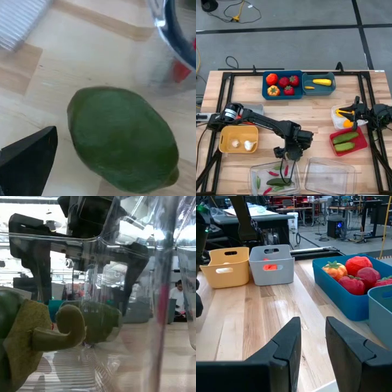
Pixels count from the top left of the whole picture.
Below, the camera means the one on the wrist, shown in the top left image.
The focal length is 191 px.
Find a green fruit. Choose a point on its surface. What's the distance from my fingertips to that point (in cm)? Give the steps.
Where the fingertips would meet: at (128, 136), depth: about 11.0 cm
Green fruit: at (123, 139), depth: about 10.0 cm
Forward = object depth - fingertip depth = 10.0 - 11.0 = -1.0 cm
Right of the fingertips: about -0.4 cm
Down from the fingertips: about 0.0 cm
Total distance = sqrt(forward^2 + right^2 + down^2) = sqrt((-1.0)^2 + (-0.4)^2 + 0.0^2) = 1.1 cm
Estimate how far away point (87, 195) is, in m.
0.137
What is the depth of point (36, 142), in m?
0.084
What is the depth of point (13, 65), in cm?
14.4
